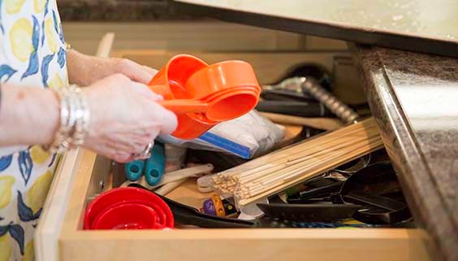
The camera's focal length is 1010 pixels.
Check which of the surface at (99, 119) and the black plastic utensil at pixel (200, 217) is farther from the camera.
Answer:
The black plastic utensil at pixel (200, 217).
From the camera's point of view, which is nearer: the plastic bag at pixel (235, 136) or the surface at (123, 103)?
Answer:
The nearer one is the surface at (123, 103).
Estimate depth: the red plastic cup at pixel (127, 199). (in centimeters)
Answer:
Approximately 120.2 centimeters.
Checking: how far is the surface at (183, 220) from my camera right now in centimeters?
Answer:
Close to 120.6 centimeters.
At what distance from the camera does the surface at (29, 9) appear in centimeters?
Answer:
The surface at (29, 9) sits about 112.7 centimeters away.
